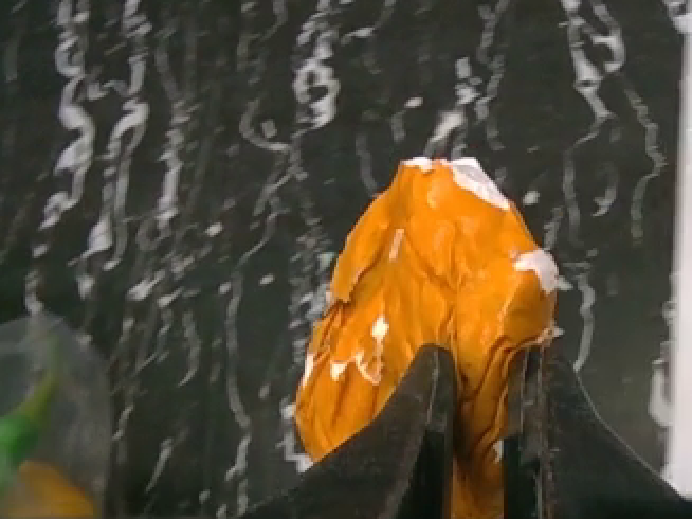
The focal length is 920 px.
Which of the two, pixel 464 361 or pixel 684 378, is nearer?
pixel 464 361

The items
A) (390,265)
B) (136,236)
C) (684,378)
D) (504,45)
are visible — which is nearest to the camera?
(390,265)

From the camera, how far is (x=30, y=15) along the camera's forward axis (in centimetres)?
65.8

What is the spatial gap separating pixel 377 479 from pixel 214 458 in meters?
0.433

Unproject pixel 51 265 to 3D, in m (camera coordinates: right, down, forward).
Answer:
(-0.170, 0.004, 0.596)

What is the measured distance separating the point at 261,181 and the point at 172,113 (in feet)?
0.267

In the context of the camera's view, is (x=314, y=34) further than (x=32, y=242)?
No

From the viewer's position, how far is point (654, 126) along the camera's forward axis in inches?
17.00

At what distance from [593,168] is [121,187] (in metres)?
0.289

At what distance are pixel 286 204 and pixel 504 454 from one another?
0.396 meters

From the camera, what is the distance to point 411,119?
1.640ft

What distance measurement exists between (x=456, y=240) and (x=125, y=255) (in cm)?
44.5

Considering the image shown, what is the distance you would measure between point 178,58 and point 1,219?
152 millimetres

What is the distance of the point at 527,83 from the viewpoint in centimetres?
47.1

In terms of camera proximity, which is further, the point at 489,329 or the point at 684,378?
the point at 684,378

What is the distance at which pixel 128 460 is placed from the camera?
0.535 metres

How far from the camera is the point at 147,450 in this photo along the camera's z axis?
1.742ft

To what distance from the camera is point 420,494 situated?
0.093 m

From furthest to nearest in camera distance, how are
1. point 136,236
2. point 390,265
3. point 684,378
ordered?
point 136,236 → point 684,378 → point 390,265

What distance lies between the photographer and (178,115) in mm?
577

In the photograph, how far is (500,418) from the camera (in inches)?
5.46

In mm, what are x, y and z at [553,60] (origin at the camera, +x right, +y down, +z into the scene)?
(108, -104, 467)

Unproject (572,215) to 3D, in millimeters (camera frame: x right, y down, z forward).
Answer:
(112, -22, 442)
